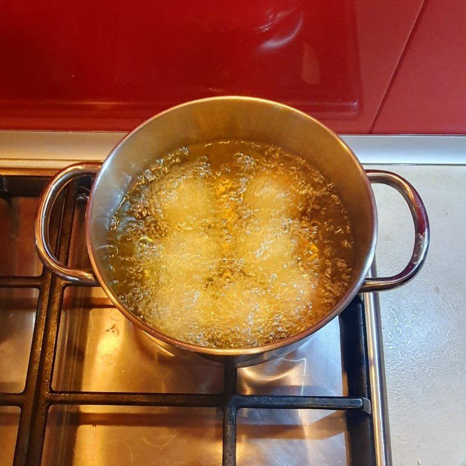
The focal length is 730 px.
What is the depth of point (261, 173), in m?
0.60
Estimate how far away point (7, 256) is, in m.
0.62
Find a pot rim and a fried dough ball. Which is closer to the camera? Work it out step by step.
Pot rim: at (241, 349), depth ≈ 47.9 cm
Fried dough ball: at (183, 200), depth ≈ 58.9 cm
Comparison: 47.9 < 58.9
Answer: pot rim
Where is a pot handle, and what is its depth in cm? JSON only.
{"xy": [417, 232], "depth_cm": 52.0}
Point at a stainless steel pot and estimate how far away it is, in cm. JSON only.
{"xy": [245, 129], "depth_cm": 58.0}
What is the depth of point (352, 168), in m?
0.54
